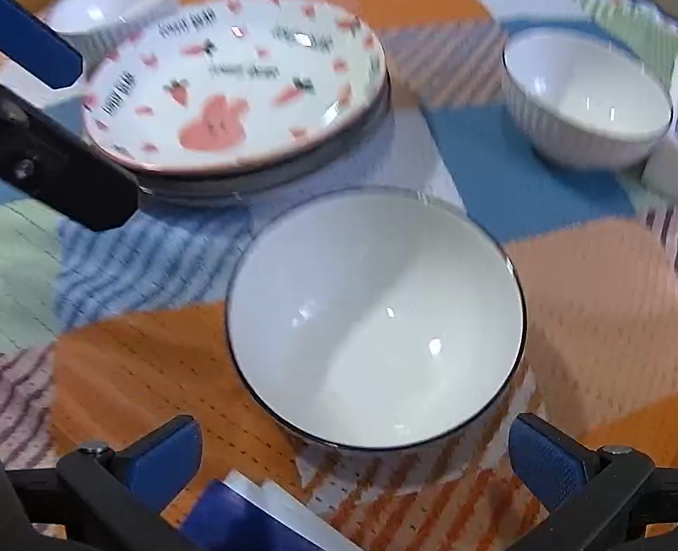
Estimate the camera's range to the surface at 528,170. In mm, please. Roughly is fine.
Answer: 332mm
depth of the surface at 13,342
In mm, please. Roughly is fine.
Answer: 263mm
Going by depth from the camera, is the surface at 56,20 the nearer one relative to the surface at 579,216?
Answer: no
